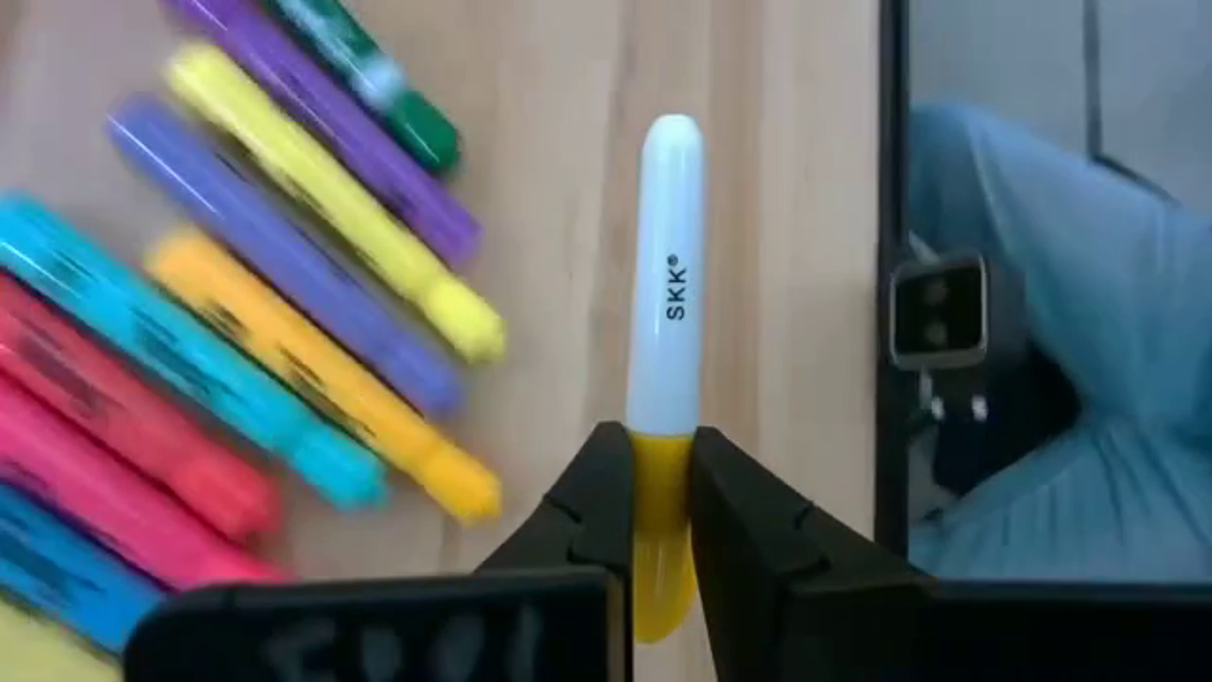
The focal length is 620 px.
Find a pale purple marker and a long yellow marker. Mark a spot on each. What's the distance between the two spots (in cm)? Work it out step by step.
Pale purple marker: pixel (230, 207), depth ≈ 17.6 cm
Long yellow marker: pixel (667, 304), depth ≈ 10.3 cm
Offset in the image plane ≈ 12.5 cm
Depth offset = 17.6 - 10.3 = 7.3 cm
Total distance = sqrt(offset in the image plane^2 + depth offset^2) = sqrt(12.5^2 + 7.3^2) = 14.5 cm
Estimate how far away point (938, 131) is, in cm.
68.7
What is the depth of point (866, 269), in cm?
30.4
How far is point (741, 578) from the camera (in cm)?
7.5
